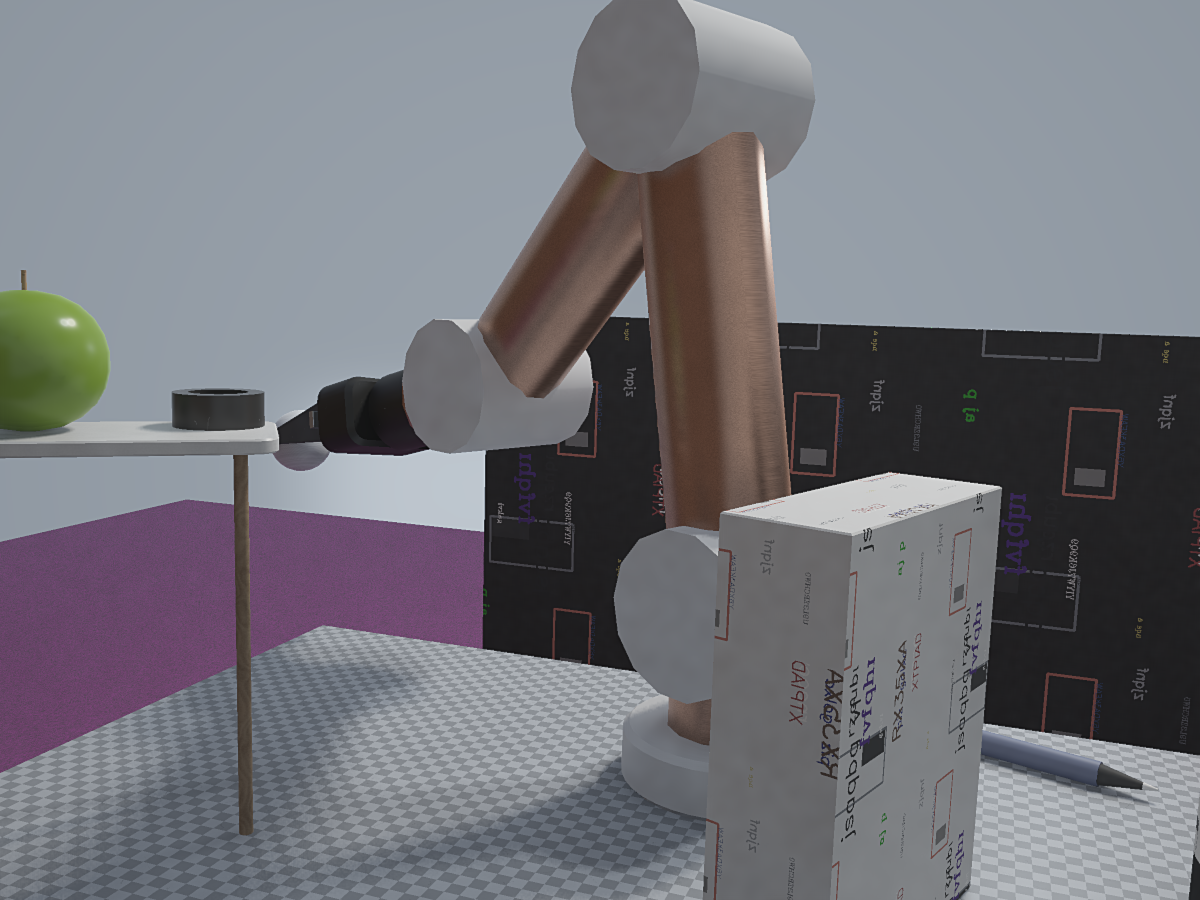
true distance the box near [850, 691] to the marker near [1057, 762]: 34.7 centimeters
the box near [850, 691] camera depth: 42.1 centimeters
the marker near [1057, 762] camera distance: 69.0 centimeters
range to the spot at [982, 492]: 51.1 centimeters
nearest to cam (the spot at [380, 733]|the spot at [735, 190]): The spot at [735, 190]
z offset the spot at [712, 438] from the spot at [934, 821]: 11.9 centimeters
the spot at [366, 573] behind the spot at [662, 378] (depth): 420.2 centimeters
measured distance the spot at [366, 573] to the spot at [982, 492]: 453.4 centimeters
